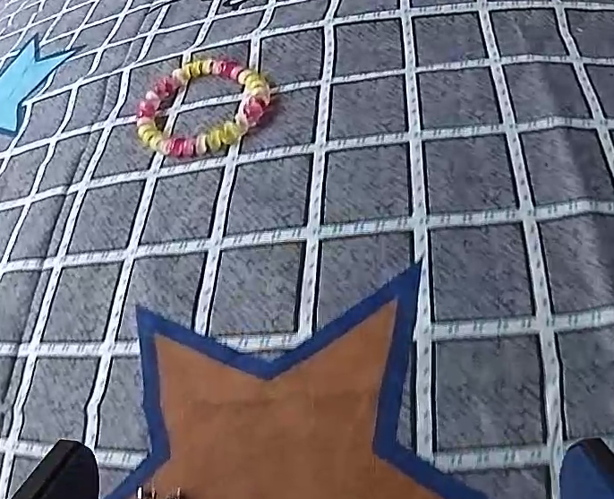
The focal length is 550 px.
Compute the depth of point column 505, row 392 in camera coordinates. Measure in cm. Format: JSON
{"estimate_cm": 15.3}

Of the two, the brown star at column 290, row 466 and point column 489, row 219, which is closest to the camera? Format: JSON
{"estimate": "brown star at column 290, row 466"}

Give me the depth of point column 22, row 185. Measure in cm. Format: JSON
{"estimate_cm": 27.6}

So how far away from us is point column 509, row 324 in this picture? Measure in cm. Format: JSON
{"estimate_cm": 16.5}

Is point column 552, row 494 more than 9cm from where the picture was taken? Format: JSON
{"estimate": true}

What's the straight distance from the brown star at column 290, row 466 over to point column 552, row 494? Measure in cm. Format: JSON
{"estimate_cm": 7.9}

